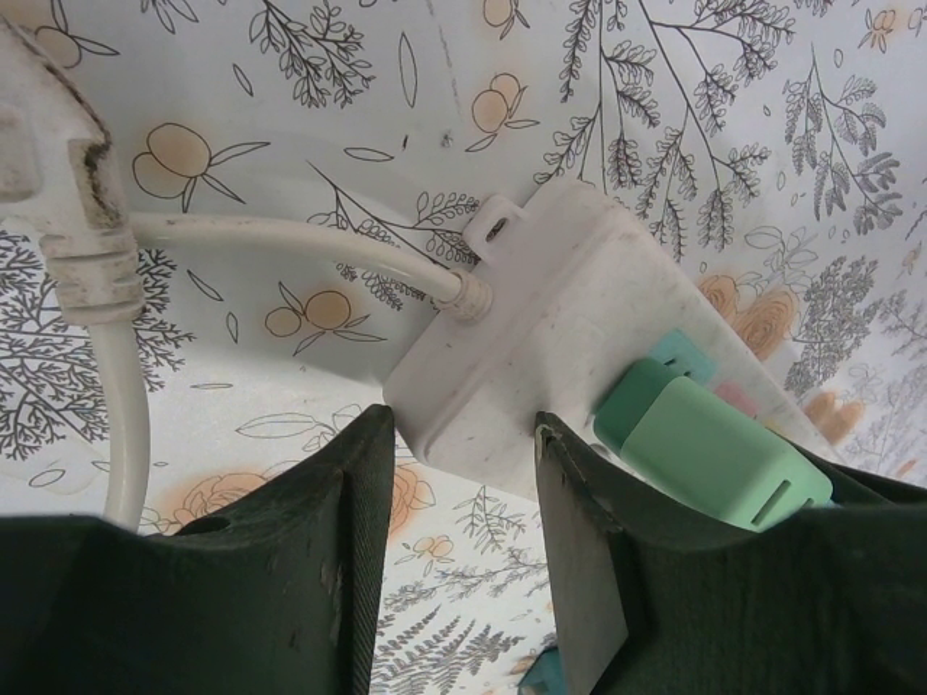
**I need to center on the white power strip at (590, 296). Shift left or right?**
right

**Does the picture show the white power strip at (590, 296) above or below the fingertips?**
above

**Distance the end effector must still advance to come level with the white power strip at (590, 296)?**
1.1 centimetres

